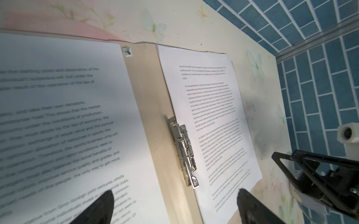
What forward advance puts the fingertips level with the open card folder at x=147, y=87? 11.7 centimetres or so.
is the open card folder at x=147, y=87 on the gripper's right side No.
